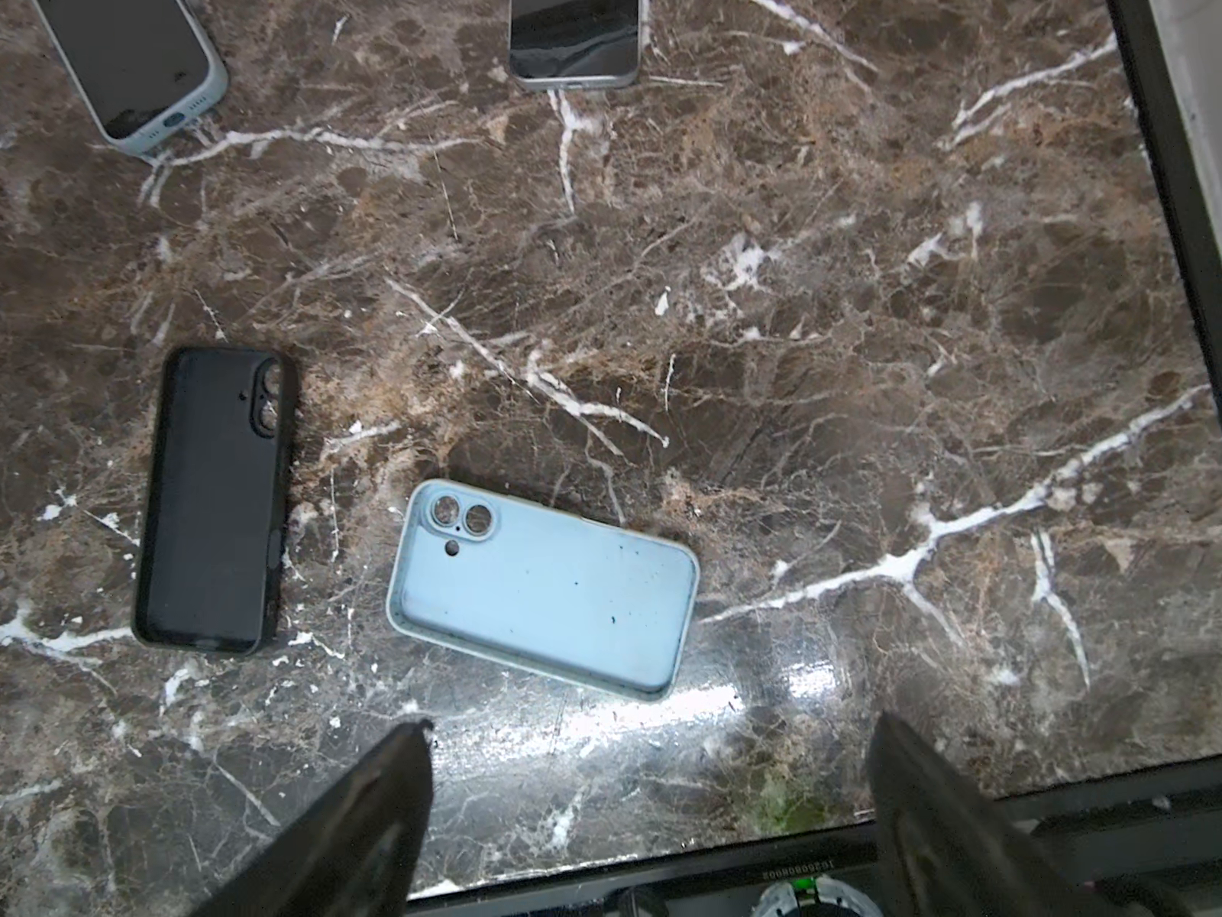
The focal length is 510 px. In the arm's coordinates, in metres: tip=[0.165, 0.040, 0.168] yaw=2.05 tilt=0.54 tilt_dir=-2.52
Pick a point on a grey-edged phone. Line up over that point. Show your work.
Grey-edged phone: at (571, 40)
Spot straight below the gripper: (673, 587)
Error right in the picture: about -0.051 m
Error up in the picture: about 0.268 m
Picture right, in the arm's axes = (cos(yaw), sin(yaw)) = (cos(2.05), sin(2.05)) = (-0.461, 0.887)
Picture up, in the arm's axes = (-sin(yaw), cos(yaw)) = (-0.887, -0.461)
Move = error right * picture right + error up * picture up = -0.051 * (-0.461, 0.887) + 0.268 * (-0.887, -0.461) = (-0.214, -0.169) m
Target = tip + move = (0.165, 0.040) + (-0.214, -0.169) = (-0.049, -0.129) m
Length of the move = sqrt((-0.214)^2 + (-0.169)^2) = 0.273 m
Already lined up (within 0.02 m)? 0.273 >= 0.02, so no
